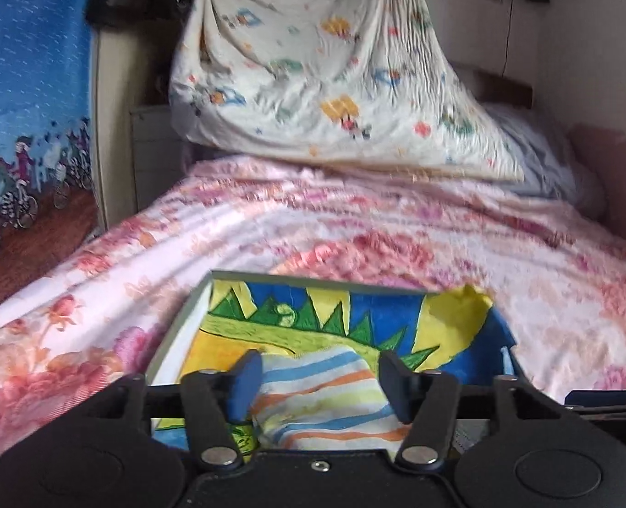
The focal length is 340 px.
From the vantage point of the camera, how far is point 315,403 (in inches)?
10.48

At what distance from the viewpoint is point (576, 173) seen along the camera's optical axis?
3.375ft

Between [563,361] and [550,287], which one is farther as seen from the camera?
[550,287]

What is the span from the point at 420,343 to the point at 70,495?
40.9 cm

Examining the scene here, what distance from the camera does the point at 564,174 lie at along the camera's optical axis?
1.010 metres

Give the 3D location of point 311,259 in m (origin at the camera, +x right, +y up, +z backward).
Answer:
(-0.003, -0.009, -0.576)

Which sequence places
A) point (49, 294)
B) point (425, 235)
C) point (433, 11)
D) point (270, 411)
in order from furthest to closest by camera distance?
point (433, 11) → point (425, 235) → point (49, 294) → point (270, 411)

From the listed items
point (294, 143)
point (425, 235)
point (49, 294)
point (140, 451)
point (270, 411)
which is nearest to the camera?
point (140, 451)

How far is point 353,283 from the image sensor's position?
0.451m

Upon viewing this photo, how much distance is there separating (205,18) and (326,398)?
4.714 ft

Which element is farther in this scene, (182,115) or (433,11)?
(433,11)

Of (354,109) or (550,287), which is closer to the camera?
(550,287)

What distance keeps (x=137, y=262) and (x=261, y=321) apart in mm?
222

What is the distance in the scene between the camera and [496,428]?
6.4 cm

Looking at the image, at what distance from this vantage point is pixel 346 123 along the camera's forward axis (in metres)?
1.029

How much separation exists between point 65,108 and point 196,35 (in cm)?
57.3

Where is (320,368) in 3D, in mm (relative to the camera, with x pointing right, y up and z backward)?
(7, -106, -305)

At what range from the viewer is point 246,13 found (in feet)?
3.946

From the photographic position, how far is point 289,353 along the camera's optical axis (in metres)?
0.367

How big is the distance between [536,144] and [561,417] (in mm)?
1387

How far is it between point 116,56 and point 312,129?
96.0 cm

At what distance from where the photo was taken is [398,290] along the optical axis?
1.469 ft

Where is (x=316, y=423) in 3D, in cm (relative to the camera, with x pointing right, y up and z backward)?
(0.3, -13.6, -25.0)
